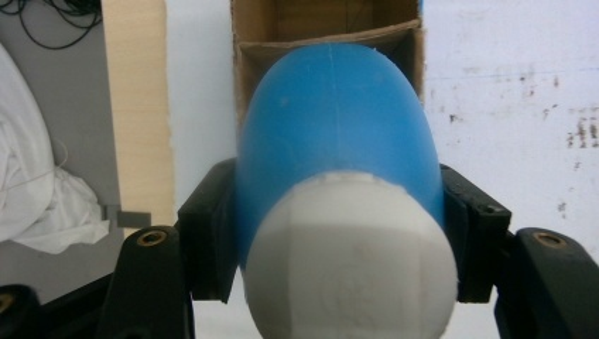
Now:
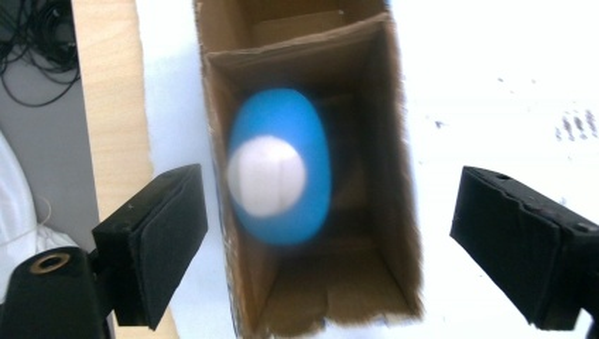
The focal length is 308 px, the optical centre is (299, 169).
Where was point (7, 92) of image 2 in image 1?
[26, 32]
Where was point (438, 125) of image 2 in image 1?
[451, 117]
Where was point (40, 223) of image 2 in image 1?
[57, 166]
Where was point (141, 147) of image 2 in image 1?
[162, 110]
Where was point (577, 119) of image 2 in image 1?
[593, 127]
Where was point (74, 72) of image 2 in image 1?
[91, 17]
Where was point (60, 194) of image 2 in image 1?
[76, 139]
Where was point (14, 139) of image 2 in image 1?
[33, 80]
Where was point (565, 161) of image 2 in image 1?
[574, 168]
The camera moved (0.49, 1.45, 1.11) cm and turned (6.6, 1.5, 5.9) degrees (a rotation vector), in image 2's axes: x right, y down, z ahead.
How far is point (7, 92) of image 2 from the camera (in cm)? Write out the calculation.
Same point in image 1: (26, 32)
Lens distortion: small
With the camera's turn undone = (26, 32) rotated by (-6.6, -1.5, -5.9) degrees = (11, 98)
Disparity in y = 98 − 92 = 6 px, too small to triangulate
Depth ≈ 110.0 cm
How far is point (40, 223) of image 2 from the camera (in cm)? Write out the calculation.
Same point in image 1: (57, 166)
Lens distortion: small
With the camera's turn undone = (57, 166) rotated by (-6.6, -1.5, -5.9) degrees = (44, 228)
Disparity in y = 228 − 223 = 5 px, too small to triangulate
Depth ≈ 107.1 cm
